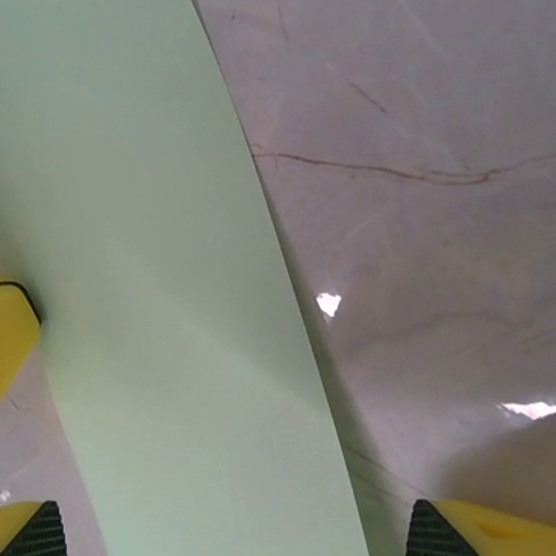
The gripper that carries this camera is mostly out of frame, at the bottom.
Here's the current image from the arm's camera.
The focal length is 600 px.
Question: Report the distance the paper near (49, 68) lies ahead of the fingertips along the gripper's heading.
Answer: 6.4 cm along the approach axis.

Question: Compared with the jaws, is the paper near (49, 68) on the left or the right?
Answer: That's left.

